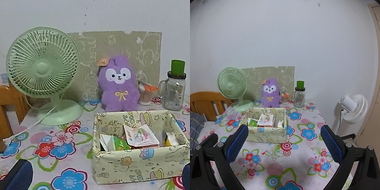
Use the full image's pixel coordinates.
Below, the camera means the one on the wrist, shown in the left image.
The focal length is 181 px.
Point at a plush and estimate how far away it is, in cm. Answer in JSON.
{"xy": [119, 88], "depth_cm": 63.2}
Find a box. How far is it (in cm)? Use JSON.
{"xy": [138, 158], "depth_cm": 33.1}
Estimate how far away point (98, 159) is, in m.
0.329
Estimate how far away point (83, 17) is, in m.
0.618
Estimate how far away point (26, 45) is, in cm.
44.0
